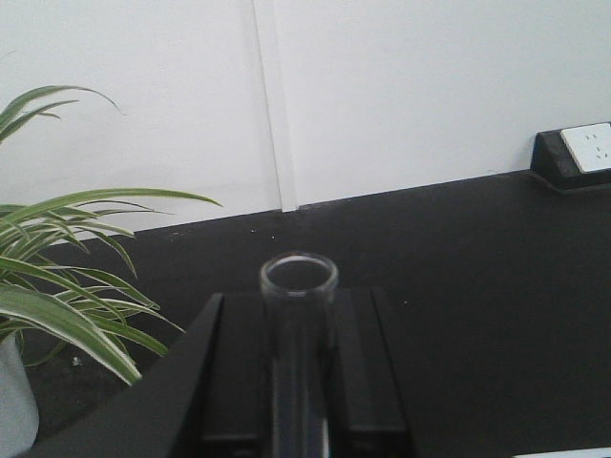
Between point (x=182, y=325) and point (x=246, y=212), what's closest to the camera?
Answer:
Point (x=182, y=325).
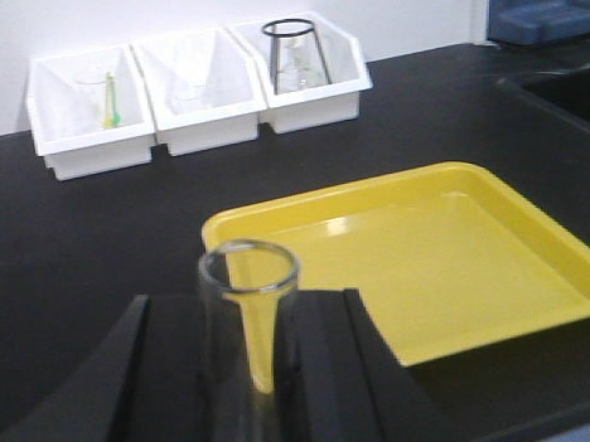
Between point (x=242, y=262) and point (x=584, y=8), what's closest to the camera?
Answer:
Point (x=242, y=262).
